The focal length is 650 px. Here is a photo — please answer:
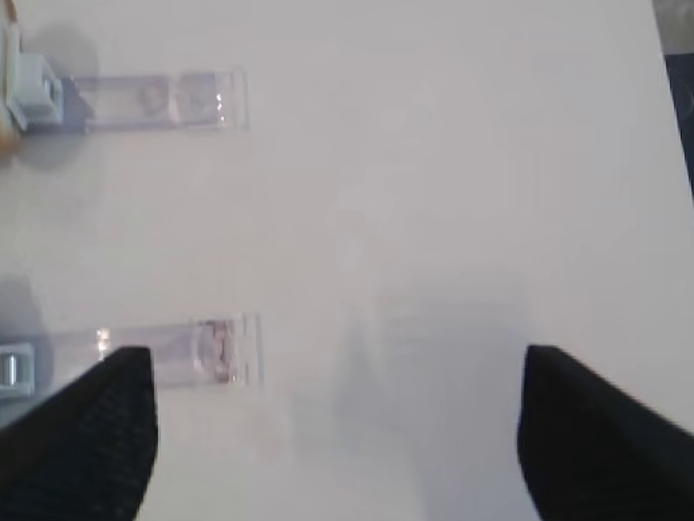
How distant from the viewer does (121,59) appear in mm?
389

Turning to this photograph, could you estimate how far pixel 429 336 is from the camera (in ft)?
1.233

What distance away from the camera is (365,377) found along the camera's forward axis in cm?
36.8

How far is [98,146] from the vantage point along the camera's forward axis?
37.8 centimetres

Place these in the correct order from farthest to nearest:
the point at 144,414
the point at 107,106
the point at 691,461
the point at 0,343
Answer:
1. the point at 107,106
2. the point at 0,343
3. the point at 144,414
4. the point at 691,461

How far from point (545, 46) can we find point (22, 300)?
348mm

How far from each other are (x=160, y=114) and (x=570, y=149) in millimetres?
250

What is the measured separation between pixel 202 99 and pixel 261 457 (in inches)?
8.23

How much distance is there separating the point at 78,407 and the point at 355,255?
292 millimetres

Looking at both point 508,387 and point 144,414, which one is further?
point 508,387

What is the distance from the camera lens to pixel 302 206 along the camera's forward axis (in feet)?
1.256

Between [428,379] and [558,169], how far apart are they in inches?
6.01

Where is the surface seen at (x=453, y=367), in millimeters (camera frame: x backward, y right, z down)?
(-374, 61, 61)

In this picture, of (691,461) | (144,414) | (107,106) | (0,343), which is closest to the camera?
(691,461)

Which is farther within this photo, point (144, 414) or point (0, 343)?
point (0, 343)

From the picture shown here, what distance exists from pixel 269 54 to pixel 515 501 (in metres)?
0.296

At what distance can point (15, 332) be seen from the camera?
354mm

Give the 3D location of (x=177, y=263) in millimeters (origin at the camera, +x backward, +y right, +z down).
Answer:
(-369, -96, 1)

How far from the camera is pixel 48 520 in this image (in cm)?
8.1

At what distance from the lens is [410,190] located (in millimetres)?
392

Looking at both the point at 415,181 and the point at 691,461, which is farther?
the point at 415,181

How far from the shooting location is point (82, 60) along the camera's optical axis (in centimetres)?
38.7

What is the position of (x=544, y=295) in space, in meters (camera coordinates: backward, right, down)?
(-0.387, 0.116, 0.020)
